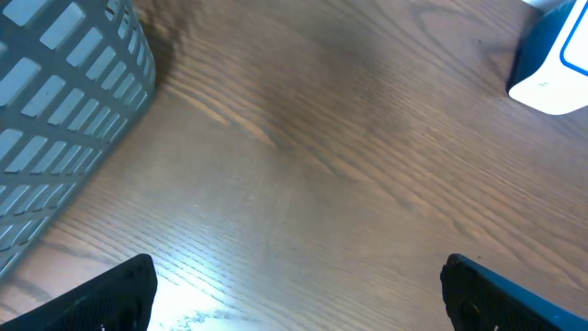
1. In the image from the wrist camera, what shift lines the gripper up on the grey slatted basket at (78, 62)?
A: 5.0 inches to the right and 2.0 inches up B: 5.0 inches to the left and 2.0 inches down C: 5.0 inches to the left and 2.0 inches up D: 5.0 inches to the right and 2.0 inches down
C
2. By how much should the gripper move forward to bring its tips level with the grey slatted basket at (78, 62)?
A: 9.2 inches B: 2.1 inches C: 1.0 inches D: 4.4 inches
D
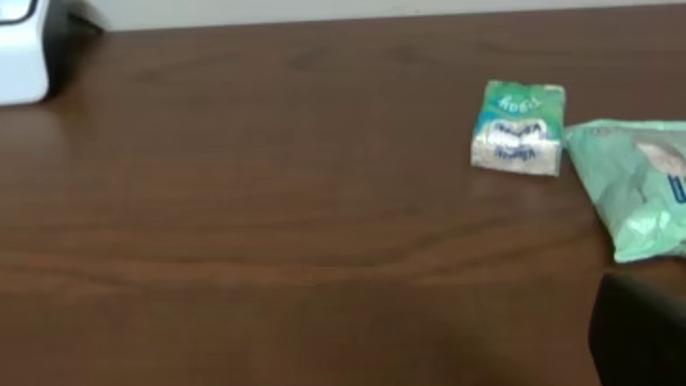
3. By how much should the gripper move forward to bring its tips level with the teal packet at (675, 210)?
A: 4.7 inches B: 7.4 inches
B
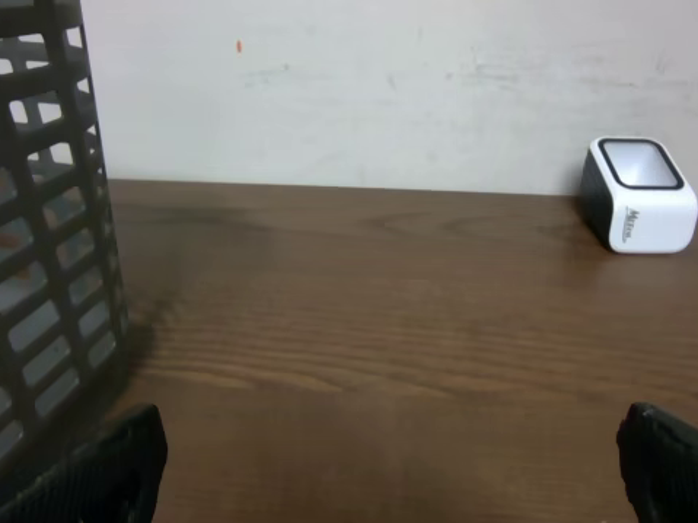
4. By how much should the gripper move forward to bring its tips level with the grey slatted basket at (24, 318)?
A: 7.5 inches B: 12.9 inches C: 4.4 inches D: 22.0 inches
C
